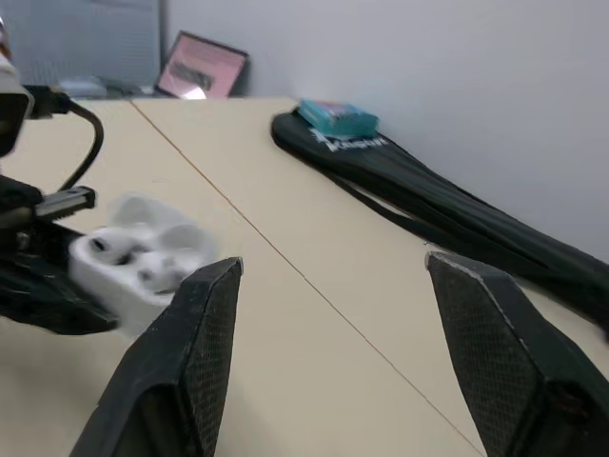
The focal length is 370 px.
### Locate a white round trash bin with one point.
I can't spot any white round trash bin.

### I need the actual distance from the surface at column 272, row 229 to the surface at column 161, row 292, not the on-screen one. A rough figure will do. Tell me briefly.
roughly 298 mm

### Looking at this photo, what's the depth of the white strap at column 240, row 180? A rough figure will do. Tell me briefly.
I don't see any white strap in this image.

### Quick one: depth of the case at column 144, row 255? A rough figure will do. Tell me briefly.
152 mm from the camera.

